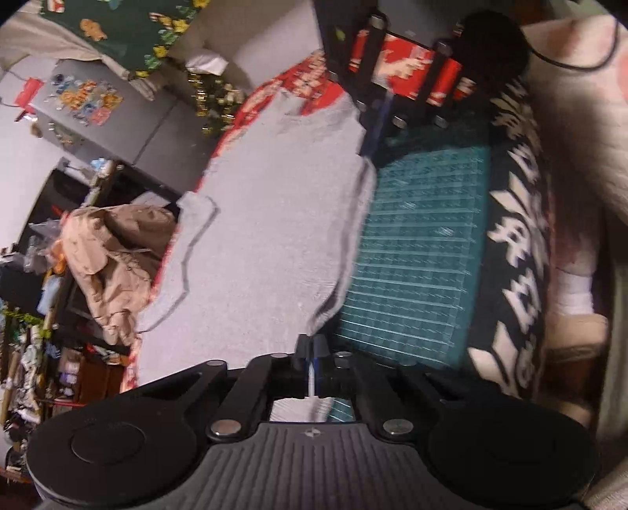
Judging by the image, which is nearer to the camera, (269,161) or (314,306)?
(314,306)

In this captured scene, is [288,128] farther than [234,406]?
Yes

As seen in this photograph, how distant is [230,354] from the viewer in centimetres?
25.2

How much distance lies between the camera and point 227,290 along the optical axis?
0.30 meters

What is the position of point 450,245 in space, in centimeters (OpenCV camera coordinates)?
(8.0, -1.7, 15.8)

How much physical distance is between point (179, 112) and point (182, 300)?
1563mm

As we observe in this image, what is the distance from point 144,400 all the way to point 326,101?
0.38m

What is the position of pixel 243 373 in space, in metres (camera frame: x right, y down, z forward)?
(-0.023, 0.032, 0.090)

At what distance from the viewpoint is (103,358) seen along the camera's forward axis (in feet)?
4.62

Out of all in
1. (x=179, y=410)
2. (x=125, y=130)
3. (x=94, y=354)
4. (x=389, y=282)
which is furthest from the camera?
(x=94, y=354)

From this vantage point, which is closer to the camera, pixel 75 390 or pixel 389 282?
pixel 389 282

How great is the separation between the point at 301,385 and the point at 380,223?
13.5 cm

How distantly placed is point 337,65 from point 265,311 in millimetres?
193

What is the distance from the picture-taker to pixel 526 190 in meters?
0.14

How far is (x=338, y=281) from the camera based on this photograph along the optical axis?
20.2 centimetres

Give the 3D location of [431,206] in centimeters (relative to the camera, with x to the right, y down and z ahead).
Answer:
(7.7, -4.5, 17.6)

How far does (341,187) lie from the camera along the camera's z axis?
23.7 centimetres

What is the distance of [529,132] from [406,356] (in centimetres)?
17.8

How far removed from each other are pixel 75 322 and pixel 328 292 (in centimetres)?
195.3

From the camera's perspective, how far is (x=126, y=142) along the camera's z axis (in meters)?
1.24

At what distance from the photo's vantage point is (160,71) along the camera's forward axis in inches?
43.81

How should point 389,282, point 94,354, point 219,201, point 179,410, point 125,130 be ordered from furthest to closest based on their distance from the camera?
point 94,354
point 125,130
point 219,201
point 389,282
point 179,410

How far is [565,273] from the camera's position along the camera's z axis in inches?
4.76
